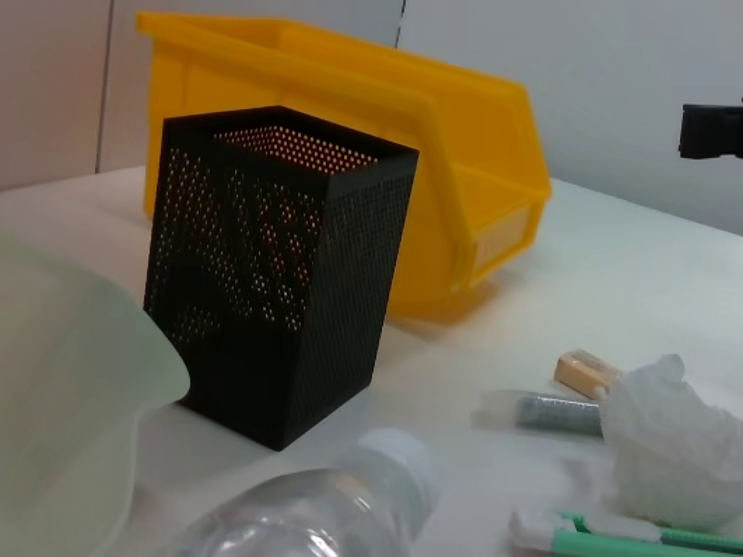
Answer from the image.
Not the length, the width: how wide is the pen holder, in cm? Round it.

10 cm

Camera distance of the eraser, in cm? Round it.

41 cm

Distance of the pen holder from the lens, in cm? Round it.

30 cm

